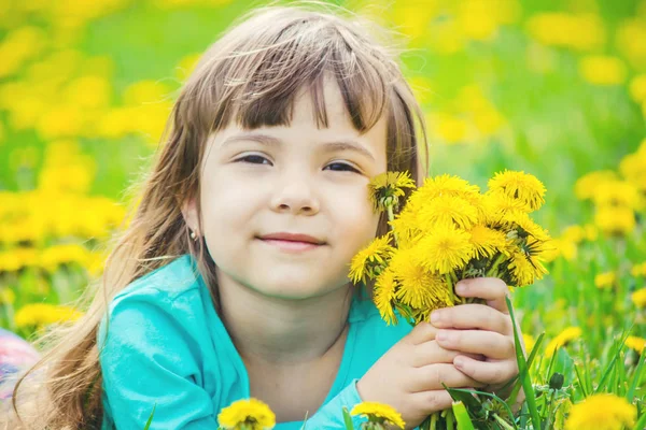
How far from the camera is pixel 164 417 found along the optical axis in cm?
181

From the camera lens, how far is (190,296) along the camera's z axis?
78.7 inches

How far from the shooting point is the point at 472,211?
4.90 feet

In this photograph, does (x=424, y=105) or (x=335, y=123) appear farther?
(x=424, y=105)

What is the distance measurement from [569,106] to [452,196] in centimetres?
316

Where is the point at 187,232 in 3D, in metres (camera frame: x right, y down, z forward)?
(-0.32, 0.04, 2.21)

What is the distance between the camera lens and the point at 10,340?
2346 millimetres

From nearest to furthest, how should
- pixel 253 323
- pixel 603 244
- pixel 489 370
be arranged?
pixel 489 370 < pixel 253 323 < pixel 603 244

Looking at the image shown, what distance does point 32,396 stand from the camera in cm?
216

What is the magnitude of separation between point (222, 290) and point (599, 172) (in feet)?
6.63

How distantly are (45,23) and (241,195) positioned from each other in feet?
16.1

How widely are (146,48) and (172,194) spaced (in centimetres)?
372

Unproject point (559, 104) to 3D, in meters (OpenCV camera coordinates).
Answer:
(1.16, -0.54, 4.53)

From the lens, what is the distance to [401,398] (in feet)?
5.50

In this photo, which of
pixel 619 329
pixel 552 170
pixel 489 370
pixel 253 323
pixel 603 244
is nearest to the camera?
pixel 489 370

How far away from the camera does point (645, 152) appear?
3162 mm

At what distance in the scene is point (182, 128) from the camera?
2.16 meters

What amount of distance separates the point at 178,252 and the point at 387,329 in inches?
21.0

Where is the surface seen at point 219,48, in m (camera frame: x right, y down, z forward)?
(-0.24, -0.38, 2.11)

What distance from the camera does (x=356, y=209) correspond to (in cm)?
185

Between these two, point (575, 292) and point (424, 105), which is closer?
point (575, 292)

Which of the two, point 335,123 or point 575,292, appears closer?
point 335,123

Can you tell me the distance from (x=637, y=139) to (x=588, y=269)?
141 centimetres
